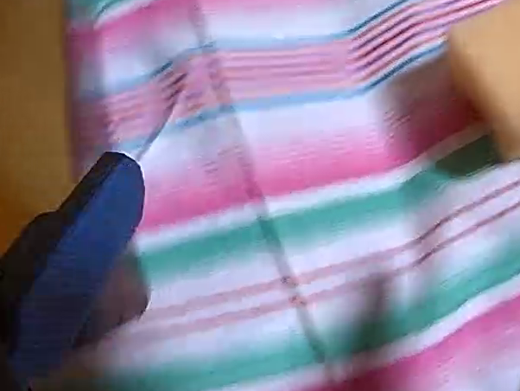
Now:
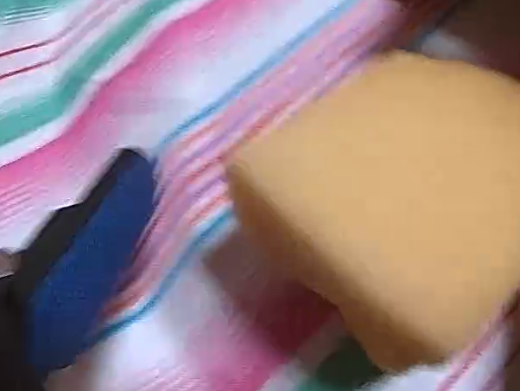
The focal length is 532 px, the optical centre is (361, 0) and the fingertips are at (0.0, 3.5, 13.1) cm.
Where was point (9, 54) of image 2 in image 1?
out of view
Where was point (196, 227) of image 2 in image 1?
[412, 52]
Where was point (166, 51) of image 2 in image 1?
out of view
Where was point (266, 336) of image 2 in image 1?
[437, 122]
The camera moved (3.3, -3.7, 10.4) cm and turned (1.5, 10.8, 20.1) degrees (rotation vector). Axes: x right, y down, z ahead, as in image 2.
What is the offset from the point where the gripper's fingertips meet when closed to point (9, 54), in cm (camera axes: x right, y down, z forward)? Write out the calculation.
In image 1: out of view, so can't triangulate
Estimated depth ~ 17.0 cm
Right of the camera ~ -13.4 cm
Down from the camera ~ 2.1 cm
From the fingertips = (right, down, depth) - fingertips = (-13.4, 2.1, 17.0) - (0.0, 3.5, 13.1) = (-13.4, -1.4, 3.9) cm
Would closing now pinch that exact spot? no
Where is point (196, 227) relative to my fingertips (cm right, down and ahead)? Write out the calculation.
In image 1: (412, 52)
Lens distortion: too large to triangulate
Estimated depth ~ 13.4 cm
Right of the camera ~ -4.6 cm
Down from the camera ~ 6.4 cm
From the fingertips = (right, down, depth) - fingertips = (-4.6, 6.4, 13.4) - (0.0, 3.5, 13.1) = (-4.6, 2.9, 0.3) cm
Would closing now pinch that exact spot? no
